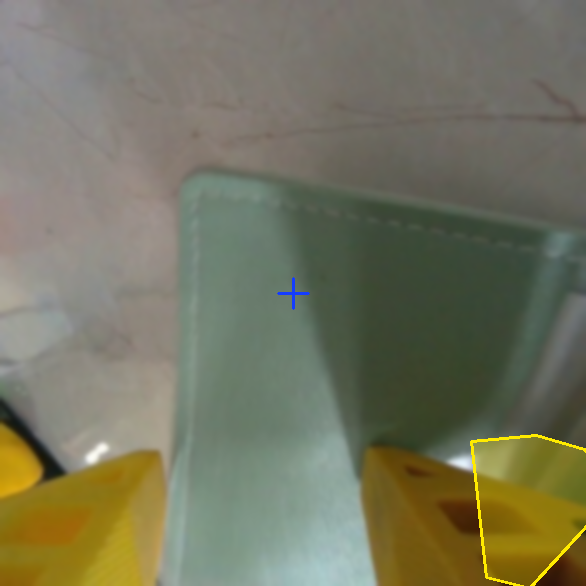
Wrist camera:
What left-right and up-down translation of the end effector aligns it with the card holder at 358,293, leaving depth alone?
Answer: Right: 0.019 m, then up: 0.032 m.
